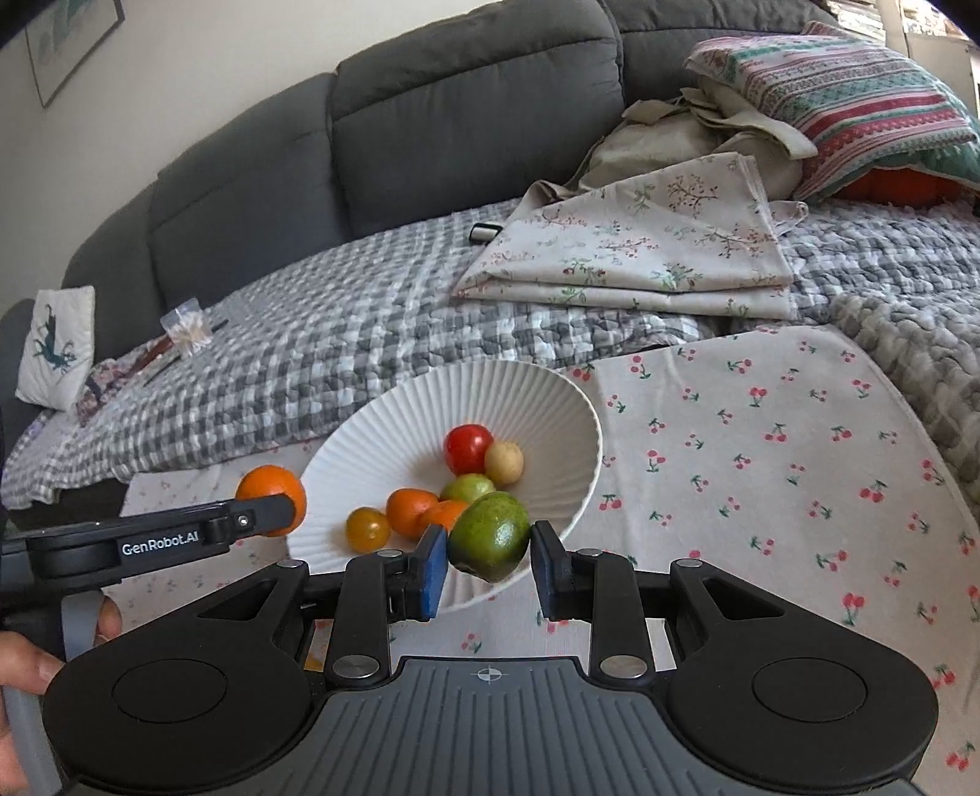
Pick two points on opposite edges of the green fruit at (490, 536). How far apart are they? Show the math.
Physical span ≈ 2.7 cm
Endpoints: (472, 575), (510, 494)
Apparent span = sqrt((510 - 472)^2 + (575 - 494)^2) = 89 px
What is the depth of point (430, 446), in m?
0.346
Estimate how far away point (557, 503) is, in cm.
24.5
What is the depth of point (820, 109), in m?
0.311
